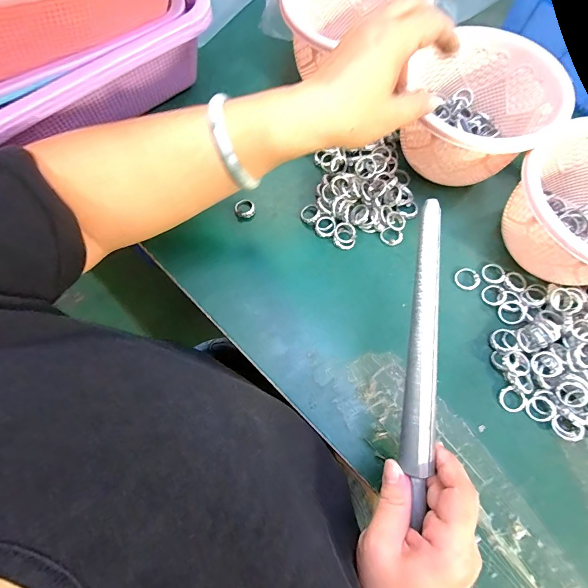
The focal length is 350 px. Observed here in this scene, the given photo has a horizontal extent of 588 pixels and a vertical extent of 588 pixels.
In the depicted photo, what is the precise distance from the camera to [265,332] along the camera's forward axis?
1.054 ft

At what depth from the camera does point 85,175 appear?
23.0 cm

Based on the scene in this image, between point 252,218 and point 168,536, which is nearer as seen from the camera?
point 168,536

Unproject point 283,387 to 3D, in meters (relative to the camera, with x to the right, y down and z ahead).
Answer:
(-0.009, 0.082, 0.304)

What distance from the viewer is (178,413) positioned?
0.574 feet

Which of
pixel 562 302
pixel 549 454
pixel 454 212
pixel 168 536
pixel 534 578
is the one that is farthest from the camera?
pixel 454 212

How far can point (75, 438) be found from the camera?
0.464ft

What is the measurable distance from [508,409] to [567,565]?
0.118m

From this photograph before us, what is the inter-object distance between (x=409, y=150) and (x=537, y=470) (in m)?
0.312

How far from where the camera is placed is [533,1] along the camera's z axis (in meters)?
0.387

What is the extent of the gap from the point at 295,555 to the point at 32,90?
15.19 inches

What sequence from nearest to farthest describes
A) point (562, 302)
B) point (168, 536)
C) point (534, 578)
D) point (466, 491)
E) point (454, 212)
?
point (168, 536)
point (466, 491)
point (534, 578)
point (562, 302)
point (454, 212)

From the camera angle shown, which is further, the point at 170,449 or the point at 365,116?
the point at 365,116

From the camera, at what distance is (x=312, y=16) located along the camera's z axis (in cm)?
40.8

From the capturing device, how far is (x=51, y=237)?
8.67 inches

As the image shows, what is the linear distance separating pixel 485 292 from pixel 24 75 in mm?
447

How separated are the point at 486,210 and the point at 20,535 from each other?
43.4cm

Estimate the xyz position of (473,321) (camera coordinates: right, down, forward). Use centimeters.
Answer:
(17.0, 2.6, 33.2)

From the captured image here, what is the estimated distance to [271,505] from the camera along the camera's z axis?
18.7 centimetres

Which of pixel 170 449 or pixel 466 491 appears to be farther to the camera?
pixel 466 491

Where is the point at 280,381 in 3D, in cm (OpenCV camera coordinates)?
(-1.2, 7.7, 30.5)

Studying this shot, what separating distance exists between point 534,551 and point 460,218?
0.299 metres

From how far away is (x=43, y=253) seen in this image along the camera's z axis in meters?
0.214
